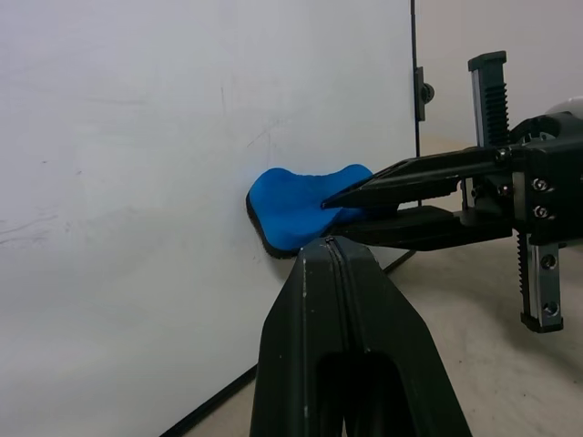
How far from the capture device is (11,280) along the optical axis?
0.313 feet

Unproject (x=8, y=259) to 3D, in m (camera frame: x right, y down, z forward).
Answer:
(-0.075, 0.010, 0.094)

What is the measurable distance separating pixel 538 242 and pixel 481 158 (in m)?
0.043

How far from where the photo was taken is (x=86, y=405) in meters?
0.112

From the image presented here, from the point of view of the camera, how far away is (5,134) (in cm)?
9.1

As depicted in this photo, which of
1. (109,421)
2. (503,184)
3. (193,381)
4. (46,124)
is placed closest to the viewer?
(46,124)

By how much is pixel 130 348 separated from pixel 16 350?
0.104 feet

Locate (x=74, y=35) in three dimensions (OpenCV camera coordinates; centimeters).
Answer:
(-6.1, -5.2, 9.9)

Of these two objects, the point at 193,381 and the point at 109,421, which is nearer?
the point at 109,421

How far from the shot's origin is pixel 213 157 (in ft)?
0.440

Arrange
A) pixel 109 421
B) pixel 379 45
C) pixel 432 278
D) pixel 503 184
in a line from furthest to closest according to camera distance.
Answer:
1. pixel 432 278
2. pixel 379 45
3. pixel 503 184
4. pixel 109 421

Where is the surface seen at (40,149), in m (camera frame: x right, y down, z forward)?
(-0.068, -0.019, 0.097)

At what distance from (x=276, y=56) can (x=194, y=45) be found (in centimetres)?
3.8

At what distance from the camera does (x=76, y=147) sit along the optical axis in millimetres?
103

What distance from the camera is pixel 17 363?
3.88 inches

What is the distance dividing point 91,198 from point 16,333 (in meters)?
0.042

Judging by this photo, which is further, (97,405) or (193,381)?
(193,381)

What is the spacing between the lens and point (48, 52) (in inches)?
3.76

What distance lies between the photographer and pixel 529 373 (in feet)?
0.552

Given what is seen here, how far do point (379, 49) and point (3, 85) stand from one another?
0.175m

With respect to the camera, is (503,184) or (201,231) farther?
(503,184)

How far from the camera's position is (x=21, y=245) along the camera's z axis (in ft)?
0.316

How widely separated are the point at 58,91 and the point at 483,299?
0.231 m
